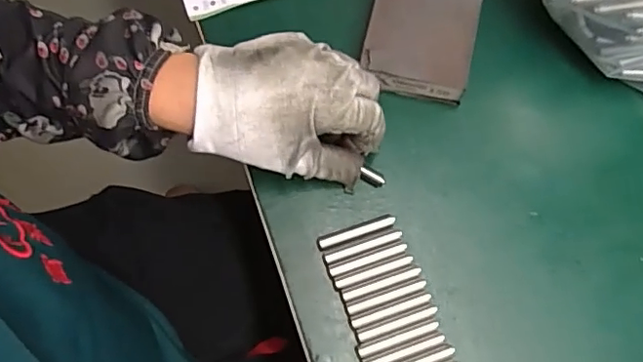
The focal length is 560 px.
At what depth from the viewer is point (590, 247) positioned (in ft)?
1.124

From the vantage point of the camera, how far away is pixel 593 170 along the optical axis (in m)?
0.365

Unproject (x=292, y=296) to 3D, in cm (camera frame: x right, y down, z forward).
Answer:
(-1.8, 6.8, 33.2)

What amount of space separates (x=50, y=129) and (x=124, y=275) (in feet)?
0.510

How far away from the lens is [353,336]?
1.058 feet

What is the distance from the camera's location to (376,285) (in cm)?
32.7

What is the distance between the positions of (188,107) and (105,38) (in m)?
0.063

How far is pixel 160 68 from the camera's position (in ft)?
1.010

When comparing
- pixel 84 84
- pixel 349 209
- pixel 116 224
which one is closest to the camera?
pixel 84 84

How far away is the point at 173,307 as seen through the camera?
457mm

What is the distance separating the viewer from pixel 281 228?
340 mm

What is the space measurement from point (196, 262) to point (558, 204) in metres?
0.281

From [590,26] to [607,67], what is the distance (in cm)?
2.9

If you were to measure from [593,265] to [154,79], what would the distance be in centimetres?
27.7

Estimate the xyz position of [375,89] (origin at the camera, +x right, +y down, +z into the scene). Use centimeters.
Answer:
(3.2, -5.5, 33.5)

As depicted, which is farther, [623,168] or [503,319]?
[623,168]

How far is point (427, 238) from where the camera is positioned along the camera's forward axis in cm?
34.0

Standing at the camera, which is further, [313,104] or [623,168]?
[623,168]

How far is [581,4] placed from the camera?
33.5cm

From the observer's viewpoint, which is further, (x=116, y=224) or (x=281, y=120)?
(x=116, y=224)

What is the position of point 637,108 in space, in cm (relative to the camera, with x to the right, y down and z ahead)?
(21.3, -4.9, 38.2)

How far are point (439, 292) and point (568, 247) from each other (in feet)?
0.280

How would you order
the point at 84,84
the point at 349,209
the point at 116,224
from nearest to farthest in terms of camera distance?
the point at 84,84, the point at 349,209, the point at 116,224
